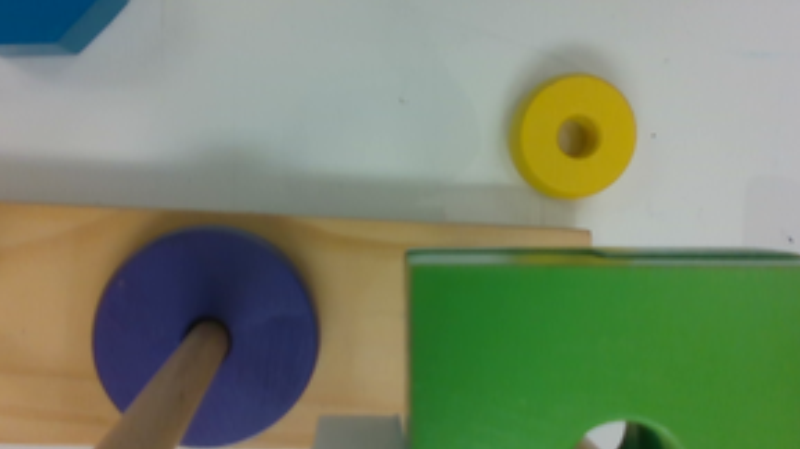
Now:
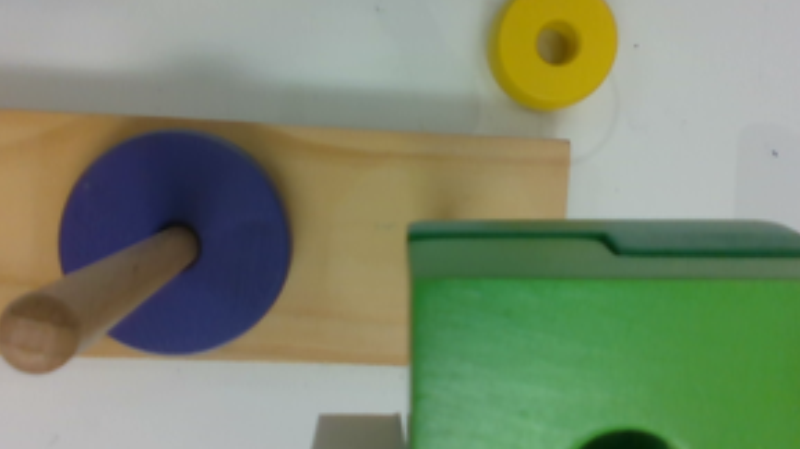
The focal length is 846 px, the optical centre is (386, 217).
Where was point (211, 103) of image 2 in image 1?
[239, 193]
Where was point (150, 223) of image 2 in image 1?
[182, 319]
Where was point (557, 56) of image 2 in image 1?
[578, 149]
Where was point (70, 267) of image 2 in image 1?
[103, 363]
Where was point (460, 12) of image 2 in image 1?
[482, 103]
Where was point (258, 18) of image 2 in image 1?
[286, 109]
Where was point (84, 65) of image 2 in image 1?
[115, 156]
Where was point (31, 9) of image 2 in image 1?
[65, 103]
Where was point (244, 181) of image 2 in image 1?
[274, 277]
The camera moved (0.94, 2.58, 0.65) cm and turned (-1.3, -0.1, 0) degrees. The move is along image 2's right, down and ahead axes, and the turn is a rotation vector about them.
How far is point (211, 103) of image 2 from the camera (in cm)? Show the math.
Match in image 1: (239, 193)
Lens distortion: small
Corrected for the turn = (239, 193) rotated by (1.3, 0.1, 0) degrees = (240, 174)
Disparity in y = 174 − 103 = 71 px
Pixels from centre = 174 − 217 = -43 px
Depth = (focal length × move down − pixels from centre × move ahead) / disparity = (846 × 2.58 − (-43) × 0.65) / 71 = (2182.68 − (-27.95)) / 71 = 2210.63 / 71 = 31.1 cm
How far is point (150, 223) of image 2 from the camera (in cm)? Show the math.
Match in image 1: (182, 319)
Lens distortion: small
Corrected for the turn = (182, 319) rotated by (1.3, 0.1, 0) degrees = (184, 300)
Disparity in y = 300 − 223 = 77 px
Pixels from centre = 300 − 217 = 83 px
Depth = (focal length × move down − pixels from centre × move ahead) / disparity = (846 × 2.58 − 83 × 0.65) / 77 = (2182.68 − 53.95) / 77 = 2128.73 / 77 = 27.6 cm
